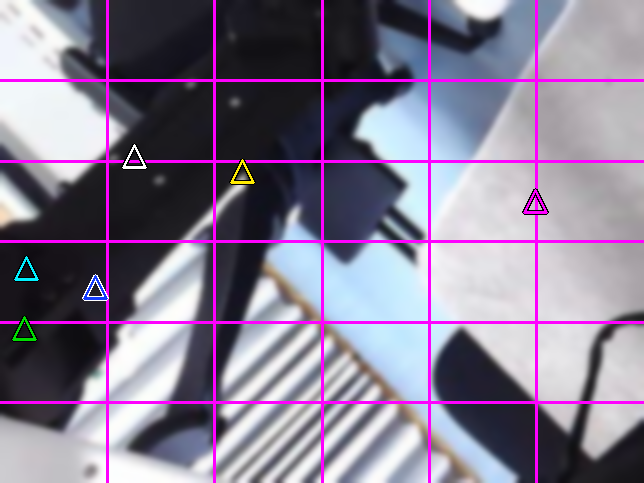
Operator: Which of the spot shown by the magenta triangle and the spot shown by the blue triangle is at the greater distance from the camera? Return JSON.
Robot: {"estimate": "spot shown by the magenta triangle"}
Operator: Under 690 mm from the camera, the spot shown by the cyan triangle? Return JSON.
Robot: {"estimate": true}
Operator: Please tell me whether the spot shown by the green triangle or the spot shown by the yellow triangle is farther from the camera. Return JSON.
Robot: {"estimate": "spot shown by the yellow triangle"}
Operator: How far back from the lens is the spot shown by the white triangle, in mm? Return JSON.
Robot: {"estimate_mm": 523}
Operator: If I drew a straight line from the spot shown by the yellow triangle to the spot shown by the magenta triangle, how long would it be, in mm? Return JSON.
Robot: {"estimate_mm": 278}
